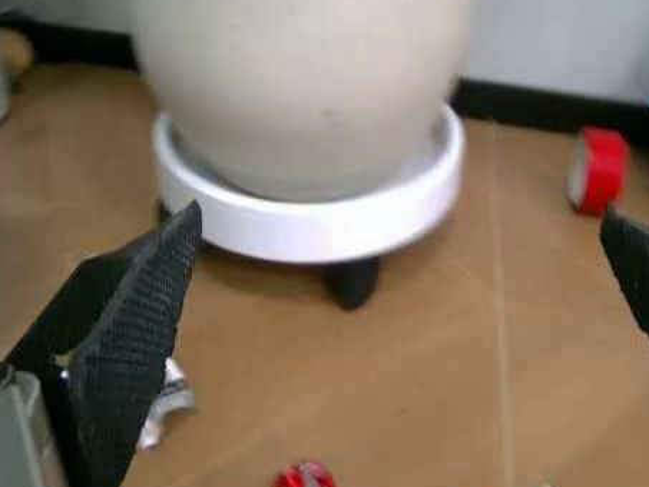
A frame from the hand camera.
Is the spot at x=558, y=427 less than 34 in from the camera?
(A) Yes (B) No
A
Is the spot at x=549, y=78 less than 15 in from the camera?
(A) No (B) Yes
A
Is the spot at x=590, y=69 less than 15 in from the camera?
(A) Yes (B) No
B
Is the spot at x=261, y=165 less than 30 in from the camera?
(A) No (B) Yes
B
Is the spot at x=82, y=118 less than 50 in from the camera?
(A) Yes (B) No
A
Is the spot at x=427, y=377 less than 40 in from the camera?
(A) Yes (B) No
A
